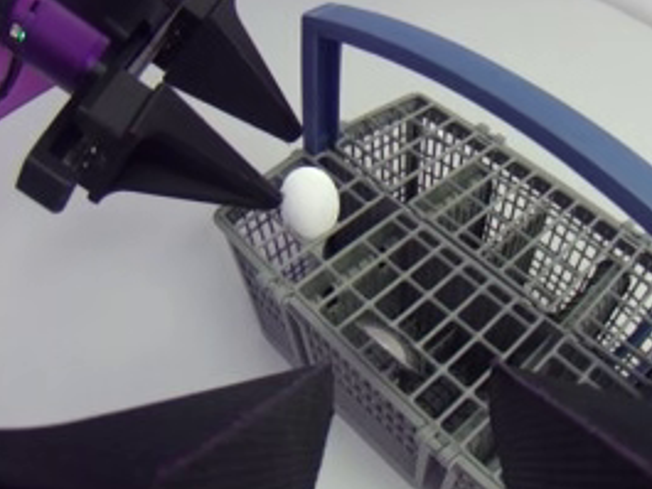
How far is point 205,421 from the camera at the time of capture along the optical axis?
71 mm

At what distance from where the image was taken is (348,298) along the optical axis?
0.246 metres

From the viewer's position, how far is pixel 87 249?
43.3 cm

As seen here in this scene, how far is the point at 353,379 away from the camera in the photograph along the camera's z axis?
0.830 ft

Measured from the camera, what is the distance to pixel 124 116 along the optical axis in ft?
0.613

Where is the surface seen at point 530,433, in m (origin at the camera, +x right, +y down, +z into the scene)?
(0.034, 0.033, 0.087)

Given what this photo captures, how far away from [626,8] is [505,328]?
24.34 inches

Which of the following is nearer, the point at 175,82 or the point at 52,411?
the point at 175,82

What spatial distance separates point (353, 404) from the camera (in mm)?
292

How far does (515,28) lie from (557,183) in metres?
0.400

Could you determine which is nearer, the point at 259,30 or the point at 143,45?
the point at 143,45

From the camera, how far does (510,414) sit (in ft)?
0.326

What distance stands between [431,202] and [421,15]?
16.85 inches

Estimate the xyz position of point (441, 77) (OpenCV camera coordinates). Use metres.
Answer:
(0.039, -0.058, 0.186)

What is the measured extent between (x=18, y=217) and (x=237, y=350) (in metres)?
0.265

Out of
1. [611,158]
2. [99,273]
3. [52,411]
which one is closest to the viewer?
[611,158]

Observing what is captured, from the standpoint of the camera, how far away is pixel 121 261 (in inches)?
16.66

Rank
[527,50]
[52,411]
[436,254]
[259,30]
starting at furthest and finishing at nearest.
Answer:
[259,30]
[527,50]
[52,411]
[436,254]

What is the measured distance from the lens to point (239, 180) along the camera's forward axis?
219 millimetres

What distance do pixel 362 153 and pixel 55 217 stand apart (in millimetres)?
309

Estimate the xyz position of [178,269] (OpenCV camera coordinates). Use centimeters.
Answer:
(-11.2, 1.9, 41.4)

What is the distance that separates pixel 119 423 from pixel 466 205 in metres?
0.230
